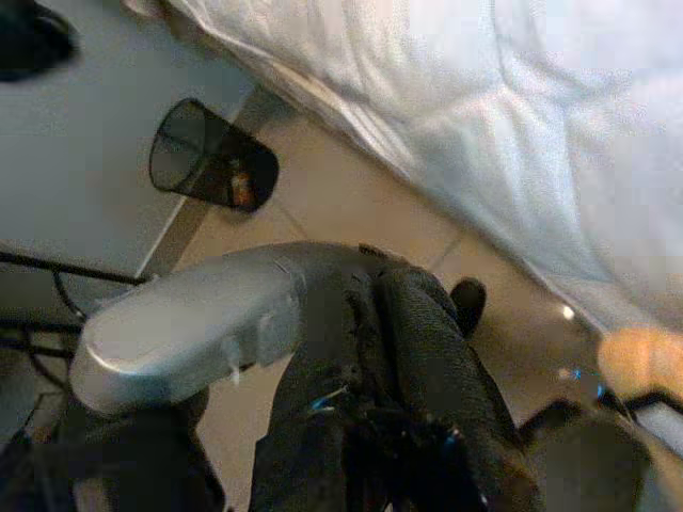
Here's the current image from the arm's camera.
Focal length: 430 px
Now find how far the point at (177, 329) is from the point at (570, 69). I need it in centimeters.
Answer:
approximately 24.9 cm
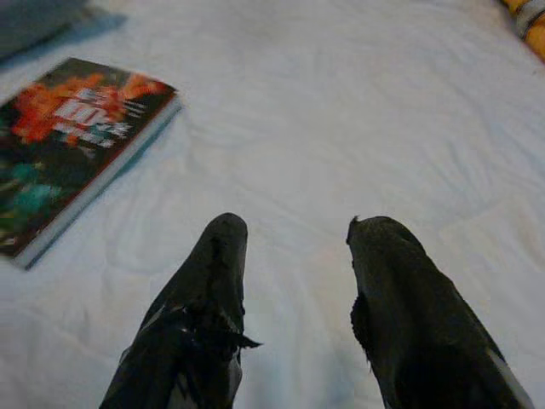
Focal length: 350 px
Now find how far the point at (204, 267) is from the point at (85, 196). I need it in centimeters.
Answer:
approximately 24.3 cm
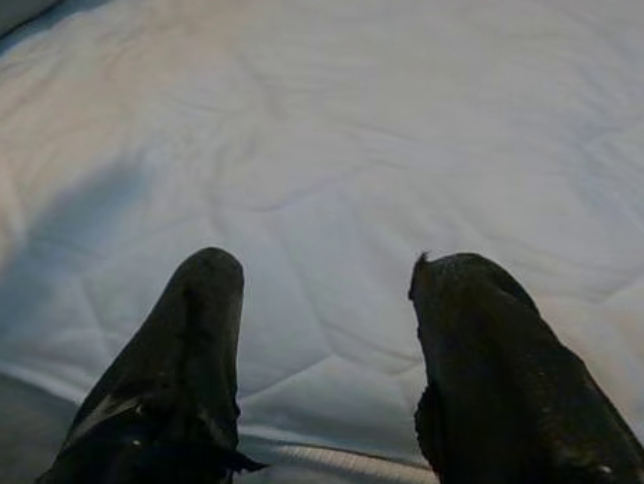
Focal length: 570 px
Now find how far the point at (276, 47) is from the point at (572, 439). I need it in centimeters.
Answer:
approximately 47.7 cm
